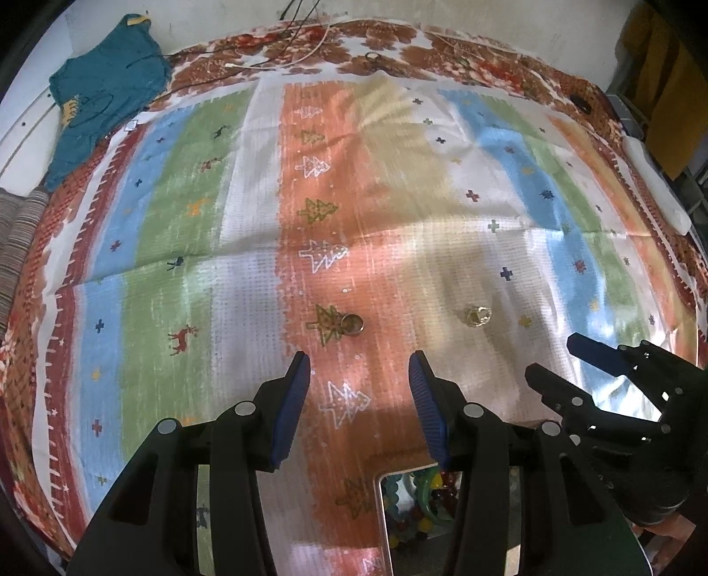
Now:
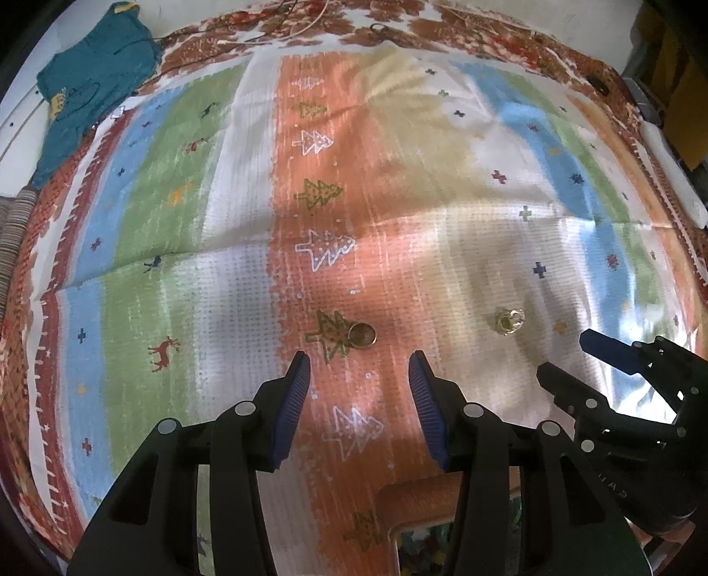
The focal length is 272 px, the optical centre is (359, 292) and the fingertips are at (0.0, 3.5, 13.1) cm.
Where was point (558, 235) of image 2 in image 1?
[524, 244]
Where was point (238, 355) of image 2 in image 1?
[249, 338]
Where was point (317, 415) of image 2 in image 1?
[314, 389]
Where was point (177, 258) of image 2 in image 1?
[198, 259]
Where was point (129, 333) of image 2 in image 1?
[150, 322]
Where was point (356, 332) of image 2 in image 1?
[347, 322]
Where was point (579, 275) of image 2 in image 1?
[544, 278]
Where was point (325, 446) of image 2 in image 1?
[320, 415]
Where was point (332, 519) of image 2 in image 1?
[325, 484]
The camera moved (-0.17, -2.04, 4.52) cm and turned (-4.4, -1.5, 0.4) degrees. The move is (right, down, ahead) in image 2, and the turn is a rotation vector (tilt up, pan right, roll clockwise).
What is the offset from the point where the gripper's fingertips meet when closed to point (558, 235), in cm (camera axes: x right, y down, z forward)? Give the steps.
Same point in image 1: (524, 244)
Lens distortion: too large to triangulate
Depth by eye ≈ 21.5 cm
Right of the camera ≈ 20.0 cm
Down from the camera ≈ -5.7 cm
From the fingertips = (right, down, depth) - fingertips = (20.0, -5.7, 21.5) - (0.0, 3.5, 13.1) = (20.0, -9.2, 8.4) cm
Is that point where the fingertips would close? no
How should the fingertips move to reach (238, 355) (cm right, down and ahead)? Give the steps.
Same point in image 1: (249, 338)
Lens distortion: small
Corrected for the turn = (249, 338) rotated by (4.4, 1.5, -0.4) degrees = (258, 317)
Disparity in y = 317 - 355 = -38 px
Pixels from centre = 317 - 292 = 25 px
Depth = (focal length * move down - pixels from centre * move ahead) / disparity = (272 * (-2.04) - 25 * 4.52) / (-38) = (-554.88 - 113) / (-38) = -667.88 / (-38) = 17.6 cm
Right of the camera ≈ -8.6 cm
Down from the camera ≈ 4.4 cm
From the fingertips = (right, down, depth) - fingertips = (-8.6, 4.4, 17.6) - (0.0, 3.5, 13.1) = (-8.6, 0.9, 4.5) cm
Is that point where the fingertips would close? no
